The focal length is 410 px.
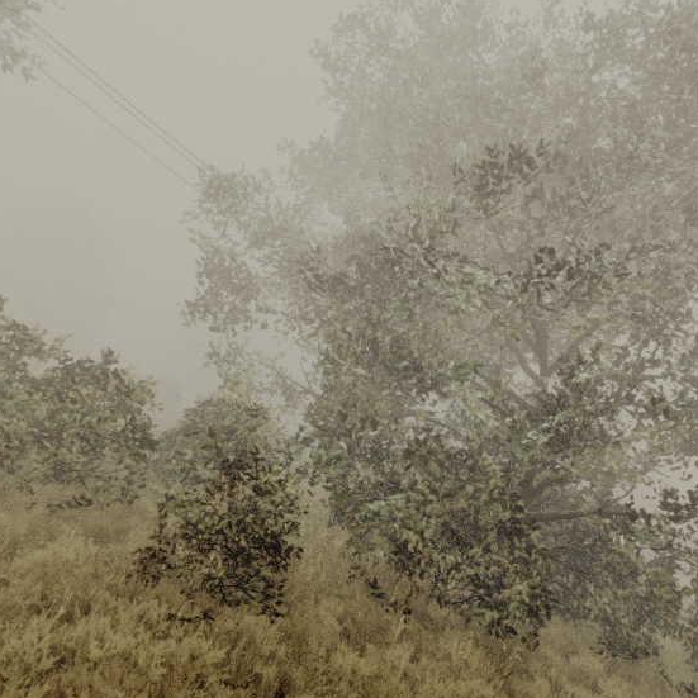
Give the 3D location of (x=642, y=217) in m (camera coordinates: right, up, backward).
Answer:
(5.85, 2.62, -7.69)

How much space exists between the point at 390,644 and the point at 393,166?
1139 cm

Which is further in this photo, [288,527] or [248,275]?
[248,275]

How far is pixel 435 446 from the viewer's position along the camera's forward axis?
330 inches

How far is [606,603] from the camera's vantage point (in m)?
8.80

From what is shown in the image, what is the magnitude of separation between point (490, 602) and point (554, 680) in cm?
141

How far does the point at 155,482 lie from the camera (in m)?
11.4

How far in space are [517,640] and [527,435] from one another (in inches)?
185

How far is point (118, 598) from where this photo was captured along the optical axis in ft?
17.4

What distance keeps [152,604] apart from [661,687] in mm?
8779

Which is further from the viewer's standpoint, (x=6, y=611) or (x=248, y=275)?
(x=248, y=275)

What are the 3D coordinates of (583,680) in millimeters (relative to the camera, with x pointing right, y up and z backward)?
(4195, -5902, -7168)

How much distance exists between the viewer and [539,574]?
722 centimetres

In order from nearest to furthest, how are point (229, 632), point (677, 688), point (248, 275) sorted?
point (229, 632)
point (677, 688)
point (248, 275)

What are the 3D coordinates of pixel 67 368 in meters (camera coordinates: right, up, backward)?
(-5.59, -0.36, -8.42)

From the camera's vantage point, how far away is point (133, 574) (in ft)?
18.6

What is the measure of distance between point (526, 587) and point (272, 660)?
4291 mm

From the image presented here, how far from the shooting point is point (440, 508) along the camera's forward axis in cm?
737

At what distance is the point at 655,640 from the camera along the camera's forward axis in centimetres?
870

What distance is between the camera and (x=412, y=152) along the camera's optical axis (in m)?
10.4

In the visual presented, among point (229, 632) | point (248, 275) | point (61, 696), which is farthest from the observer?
point (248, 275)

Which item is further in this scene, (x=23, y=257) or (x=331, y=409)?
(x=23, y=257)
